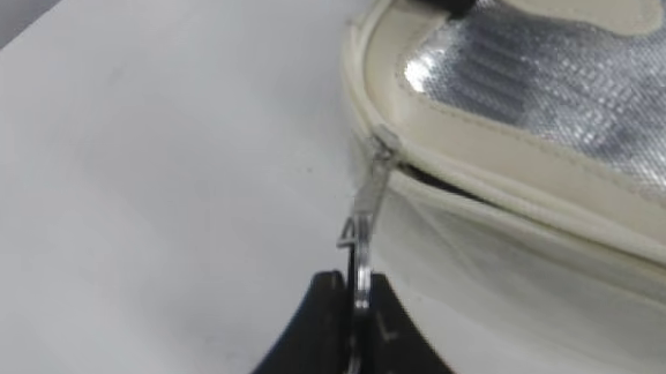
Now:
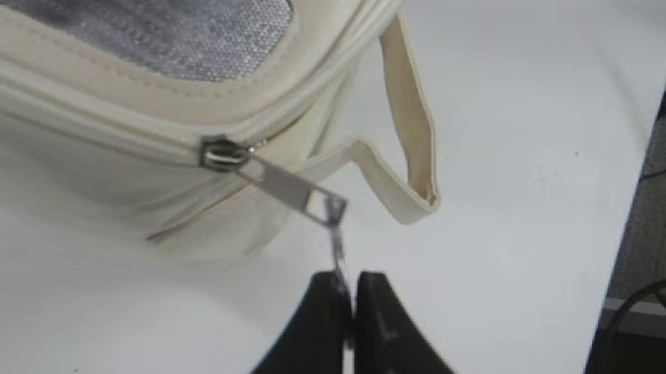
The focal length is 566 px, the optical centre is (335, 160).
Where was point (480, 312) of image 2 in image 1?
out of view
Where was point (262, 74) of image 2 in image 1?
out of view
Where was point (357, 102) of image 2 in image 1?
out of view
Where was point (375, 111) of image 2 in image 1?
out of view
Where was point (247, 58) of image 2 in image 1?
out of view
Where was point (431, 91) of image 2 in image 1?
out of view
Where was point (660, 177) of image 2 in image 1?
out of view
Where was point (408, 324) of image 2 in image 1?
on the gripper
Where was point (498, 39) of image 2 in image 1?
out of view
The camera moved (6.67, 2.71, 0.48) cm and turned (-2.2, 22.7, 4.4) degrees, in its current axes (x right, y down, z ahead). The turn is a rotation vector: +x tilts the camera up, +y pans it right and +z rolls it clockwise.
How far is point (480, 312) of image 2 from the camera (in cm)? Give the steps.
Same point in image 1: out of view, so can't triangulate
Estimated depth ≈ 26.5 cm
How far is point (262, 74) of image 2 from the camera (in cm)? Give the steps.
Same point in image 1: out of view, so can't triangulate
Estimated depth ≈ 14.1 cm
